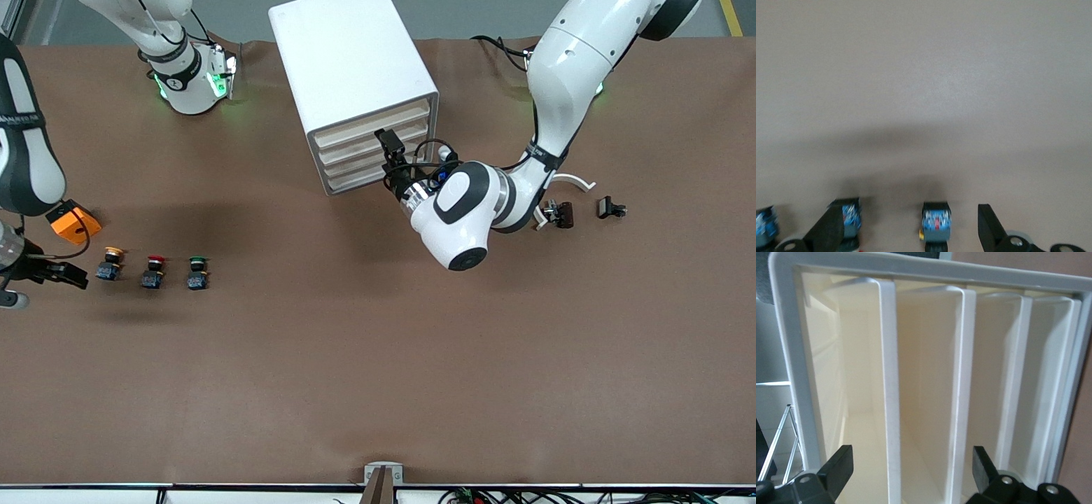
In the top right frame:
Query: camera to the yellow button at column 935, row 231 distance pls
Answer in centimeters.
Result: Roughly 27.8 cm.
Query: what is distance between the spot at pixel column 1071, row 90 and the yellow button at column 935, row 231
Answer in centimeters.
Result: I'd say 24.8 cm.
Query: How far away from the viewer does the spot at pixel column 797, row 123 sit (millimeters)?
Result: About 296 mm from the camera.
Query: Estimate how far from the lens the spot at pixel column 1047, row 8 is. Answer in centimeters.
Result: Estimated at 28.5 cm.
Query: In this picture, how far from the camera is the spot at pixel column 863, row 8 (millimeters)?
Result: Estimated at 284 mm.
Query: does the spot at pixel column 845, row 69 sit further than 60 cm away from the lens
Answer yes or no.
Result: no
